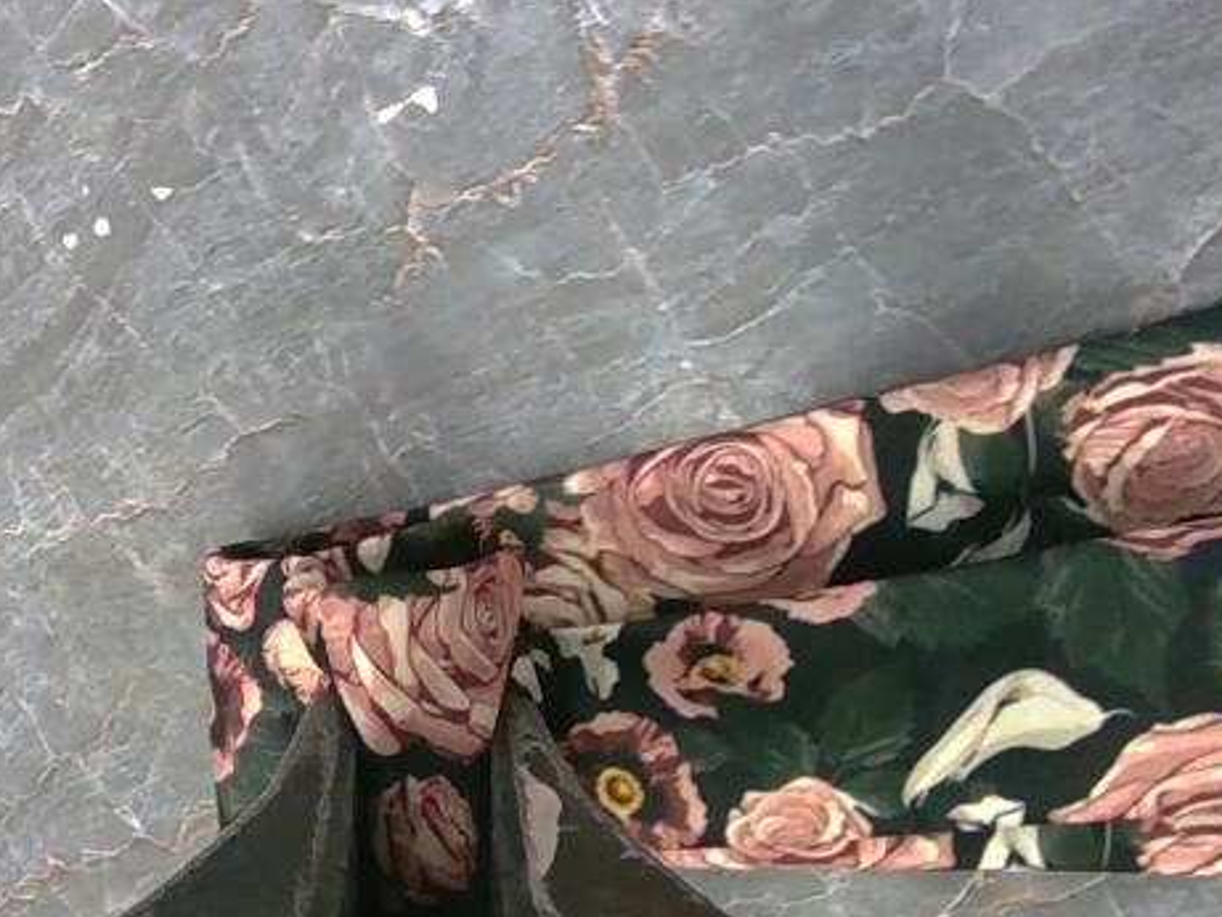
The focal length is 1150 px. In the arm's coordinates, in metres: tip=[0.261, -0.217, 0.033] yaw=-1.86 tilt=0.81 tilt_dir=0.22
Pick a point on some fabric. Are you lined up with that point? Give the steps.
Fabric: at (1088, 608)
Going straight down, the gripper lands at: (501, 686)
Error right in the picture ≈ 0.073 m
Error up in the picture ≈ 0.022 m
Picture right, in the arm's axes = (cos(yaw), sin(yaw)) = (cos(-1.86), sin(-1.86)) = (-0.285, -0.958)
Picture up, in the arm's axes = (-sin(yaw), cos(yaw)) = (0.958, -0.285)
Move = error right · picture right + error up · picture up = 0.073 · (-0.285, -0.958) + 0.022 · (0.958, -0.285) = (0.000, -0.076) m
Goal = tip + move = (0.261, -0.217) + (0.000, -0.076) = (0.261, -0.293) m
Length of the move = √(0.000² + (-0.076)²) = 0.076 m
Lined up (within 0.02 m)? 0.076 ≥ 0.02, so no
